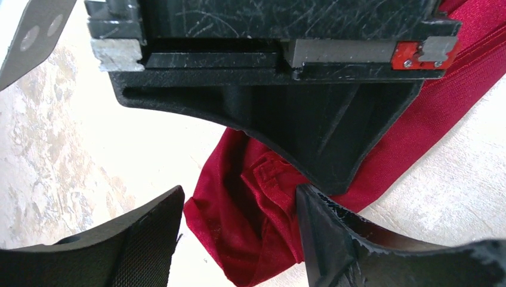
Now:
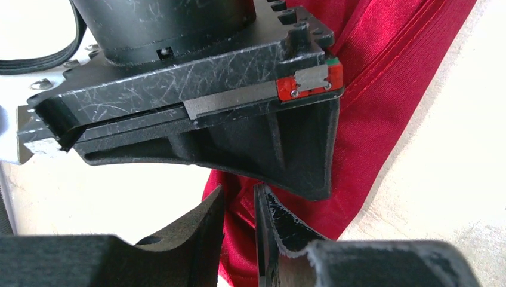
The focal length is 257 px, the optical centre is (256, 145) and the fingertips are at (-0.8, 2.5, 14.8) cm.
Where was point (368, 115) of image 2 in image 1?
[410, 117]
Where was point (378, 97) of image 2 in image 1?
[428, 101]
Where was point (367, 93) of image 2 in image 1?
[422, 95]
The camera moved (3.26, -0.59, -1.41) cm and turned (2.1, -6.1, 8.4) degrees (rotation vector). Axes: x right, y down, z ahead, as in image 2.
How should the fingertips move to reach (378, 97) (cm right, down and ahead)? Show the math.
In image 1: (428, 101)
Lens distortion: small
Corrected for the turn = (428, 101) rotated by (-2.1, 6.1, -8.4) degrees = (461, 79)
Disparity in x = 461 - 378 = 83 px
Pixels from centre = 461 - 256 = 205 px
Depth = (focal length × move right - pixels from centre × move ahead) / disparity = (257 × 3.26 - 205 × (-1.41)) / 83 = (837.82 - (-289.05)) / 83 = 1126.87 / 83 = 13.6 cm
Right of the camera = (x - centre x) × depth / focal length = (378 - 256) × 13.6 / 257 = 6.5 cm
Down from the camera = (y - centre y) × depth / focal length = (97 - 145) × 13.6 / 257 = -2.5 cm
Offset = (right, down, depth) - fingertips = (6.5, -2.5, 13.6) - (-0.8, 2.5, 14.8) = (7.3, -5.0, -1.2) cm
Would closing now pinch that exact spot? no
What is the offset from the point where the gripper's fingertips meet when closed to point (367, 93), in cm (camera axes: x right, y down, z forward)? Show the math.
In image 1: (422, 95)
Lens distortion: small
Corrected for the turn = (422, 95) rotated by (-2.1, 6.1, -8.4) degrees = (453, 74)
Disparity in x = 453 - 367 = 86 px
Pixels from centre = 453 - 256 = 197 px
Depth = (focal length × move right - pixels from centre × move ahead) / disparity = (257 × 3.26 - 197 × (-1.41)) / 86 = (837.82 - (-277.77)) / 86 = 1115.59 / 86 = 13.0 cm
Right of the camera = (x - centre x) × depth / focal length = (367 - 256) × 13.0 / 257 = 5.6 cm
Down from the camera = (y - centre y) × depth / focal length = (93 - 145) × 13.0 / 257 = -2.6 cm
Offset = (right, down, depth) - fingertips = (5.6, -2.6, 13.0) - (-0.8, 2.5, 14.8) = (6.4, -5.1, -1.8) cm
Would closing now pinch that exact spot? no
